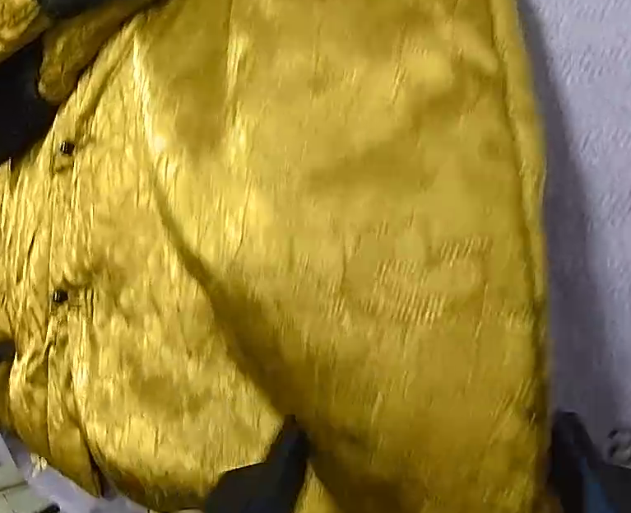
Prompt: Which sits closer to the camera, point (559,310) or point (103,322), in this frame?
Response: The nearer one is point (559,310).

Prompt: Give the 3D distance separating point (371,162) and point (103,322). [centimetres]
Response: 17 cm or so.

Prompt: How far off is point (292,194) from whoever took this picture? [centimetres]
Response: I'd say 13 cm.

Prompt: From the camera's point of view, is point (323,172) more than 7.7 cm away? Answer yes or no.
Response: Yes

